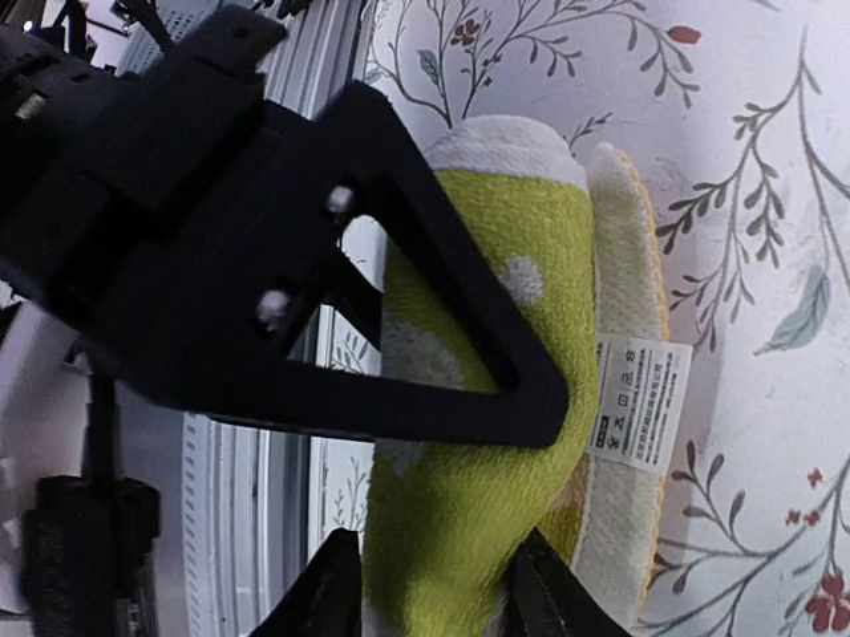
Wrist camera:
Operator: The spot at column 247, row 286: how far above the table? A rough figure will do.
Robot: 89 mm.
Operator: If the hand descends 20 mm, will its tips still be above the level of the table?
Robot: Yep.
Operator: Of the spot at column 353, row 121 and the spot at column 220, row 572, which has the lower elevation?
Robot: The spot at column 220, row 572.
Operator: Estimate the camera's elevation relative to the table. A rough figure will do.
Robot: 118 mm.
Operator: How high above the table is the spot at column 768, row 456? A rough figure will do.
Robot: 0 mm.
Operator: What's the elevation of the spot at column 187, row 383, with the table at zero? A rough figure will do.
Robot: 97 mm.
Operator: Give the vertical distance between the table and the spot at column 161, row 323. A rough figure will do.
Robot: 101 mm.
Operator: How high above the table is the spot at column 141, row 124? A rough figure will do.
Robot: 110 mm.
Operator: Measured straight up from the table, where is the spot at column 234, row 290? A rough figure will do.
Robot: 91 mm.
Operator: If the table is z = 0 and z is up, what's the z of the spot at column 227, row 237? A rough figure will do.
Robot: 93 mm.
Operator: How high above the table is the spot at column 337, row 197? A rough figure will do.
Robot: 76 mm.
